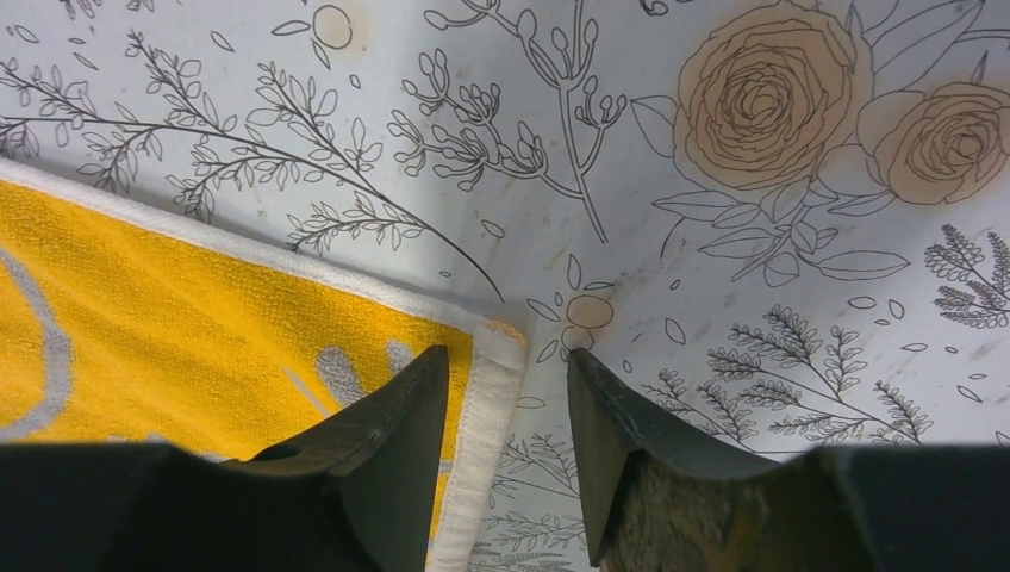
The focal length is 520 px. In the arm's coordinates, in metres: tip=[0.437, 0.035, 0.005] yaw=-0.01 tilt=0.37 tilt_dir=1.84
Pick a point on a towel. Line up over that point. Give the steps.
Towel: at (194, 339)
Going straight down, the gripper lands at: (507, 347)
Gap right in the picture ~ -0.101 m
Gap up in the picture ~ -0.005 m
Picture right, in the arm's axes = (cos(yaw), sin(yaw)) = (cos(-0.01), sin(-0.01)) = (1.000, -0.010)
Picture up, in the arm's axes = (-sin(yaw), cos(yaw)) = (0.010, 1.000)
Move = gap right * picture right + gap up * picture up = -0.101 * (1.000, -0.010) + (-0.005) * (0.010, 1.000) = (-0.101, -0.004) m
Goal = tip + move = (0.437, 0.035) + (-0.101, -0.004) = (0.336, 0.031) m
Length of the move = sqrt((-0.101)**2 + (-0.004)**2) = 0.101 m
Lined up before moving (within 0.02 m)? 0.101 >= 0.02, so no
